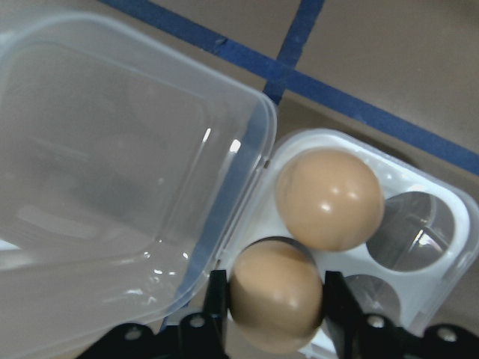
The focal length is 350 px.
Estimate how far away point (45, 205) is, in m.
0.18
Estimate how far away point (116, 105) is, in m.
0.17
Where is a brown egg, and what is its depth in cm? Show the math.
Position in the image: (330, 198)
Edge pixels: (275, 199), (383, 199)
Size in pixels = 383 − 275 = 108 px
True size ≈ 4.0 cm
Distance = focal length × true size ÷ size in pixels = 350 × 4.0 ÷ 108 = 13.0 cm
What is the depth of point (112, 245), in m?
0.19
